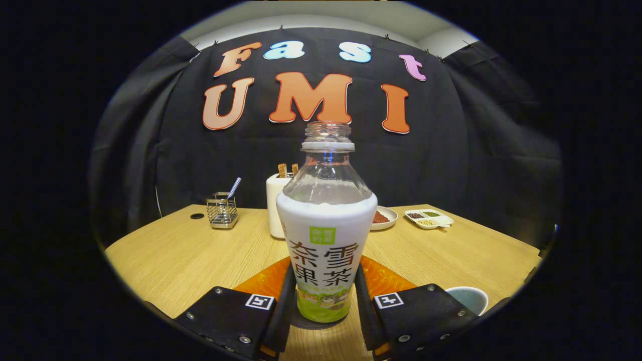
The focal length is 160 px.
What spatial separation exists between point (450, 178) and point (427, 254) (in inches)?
30.21

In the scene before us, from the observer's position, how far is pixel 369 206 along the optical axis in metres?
0.082

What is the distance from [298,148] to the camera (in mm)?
622

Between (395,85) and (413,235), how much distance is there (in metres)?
0.800

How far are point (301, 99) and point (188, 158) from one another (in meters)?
0.606

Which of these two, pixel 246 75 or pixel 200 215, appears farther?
pixel 246 75

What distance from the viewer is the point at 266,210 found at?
1.818ft

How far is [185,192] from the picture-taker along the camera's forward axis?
1.928ft

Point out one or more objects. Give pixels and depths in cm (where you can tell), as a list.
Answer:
- white holder (276,206)
- wooden table (165,255)
- pale cup (469,298)
- orange mat (261,283): 8.9 cm
- wire caddy (222,210)
- clear bottle (326,241)

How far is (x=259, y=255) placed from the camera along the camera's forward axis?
28.3 centimetres

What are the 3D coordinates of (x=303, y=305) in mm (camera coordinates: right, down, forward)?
(-21, 130, 116)

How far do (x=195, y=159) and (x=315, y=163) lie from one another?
776mm

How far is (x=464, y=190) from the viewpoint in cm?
82.3

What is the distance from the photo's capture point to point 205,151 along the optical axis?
576 mm

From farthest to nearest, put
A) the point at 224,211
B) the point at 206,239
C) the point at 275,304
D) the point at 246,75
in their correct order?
the point at 246,75 > the point at 224,211 > the point at 206,239 > the point at 275,304

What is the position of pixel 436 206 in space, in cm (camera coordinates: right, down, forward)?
(64.5, 12.9, 79.9)

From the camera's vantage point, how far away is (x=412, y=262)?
0.855 ft

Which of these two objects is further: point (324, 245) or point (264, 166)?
point (264, 166)
